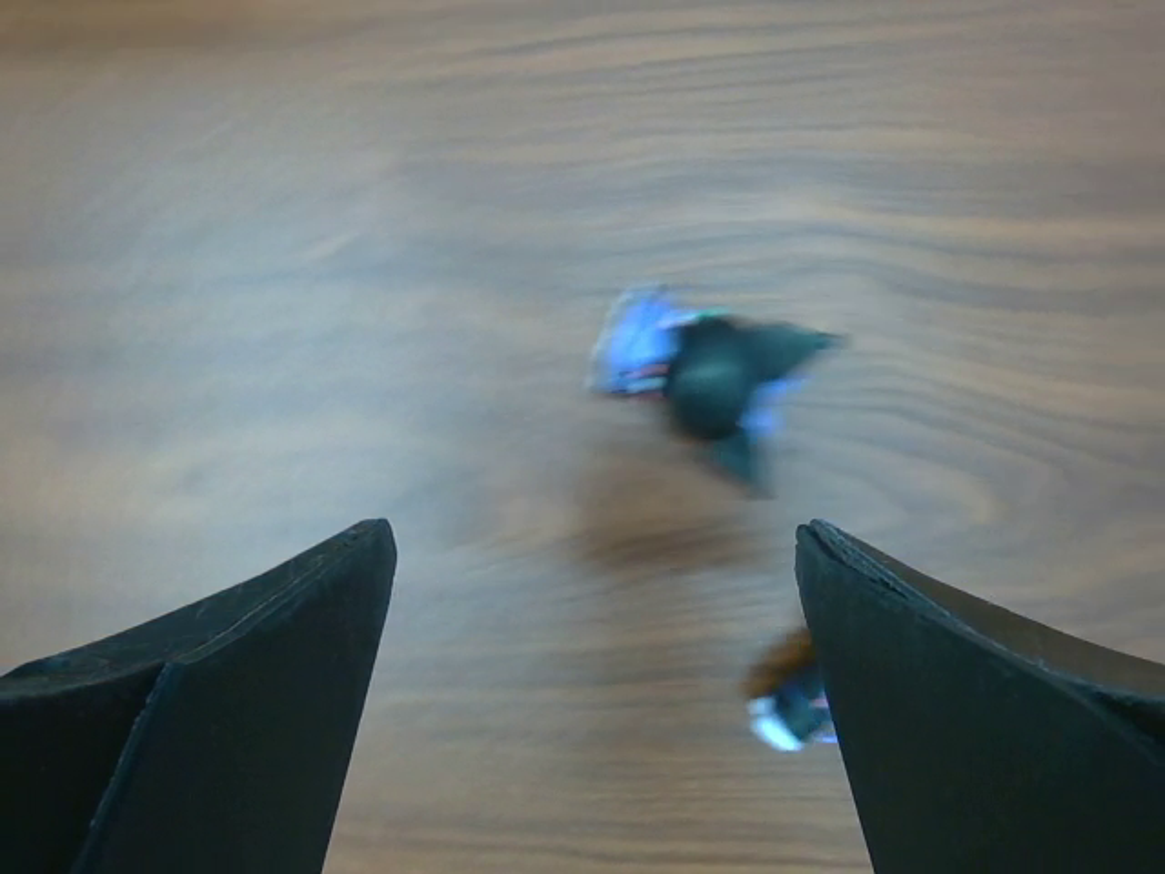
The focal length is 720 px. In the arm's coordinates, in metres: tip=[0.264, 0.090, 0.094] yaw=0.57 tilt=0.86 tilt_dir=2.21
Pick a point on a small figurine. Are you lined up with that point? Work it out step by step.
Small figurine: at (718, 368)
Where the gripper would land if lowered straight down: (614, 499)
Offset right in the image ~ 0.031 m
Offset up in the image ~ 0.039 m
Image right, in the arm's axes = (cos(yaw), sin(yaw)) = (cos(0.57), sin(0.57)) = (0.842, 0.540)
Image up, in the arm's axes = (-sin(yaw), cos(yaw)) = (-0.540, 0.842)
Move = offset right * image right + offset up * image up = 0.031 * (0.842, 0.540) + 0.039 * (-0.540, 0.842) = (0.005, 0.050) m
Target = tip + move = (0.264, 0.090) + (0.005, 0.050) = (0.269, 0.140) m
Length of the move = sqrt(0.005**2 + 0.050**2) = 0.050 m
Lined up (within 0.02 m)? 0.050 >= 0.02, so no
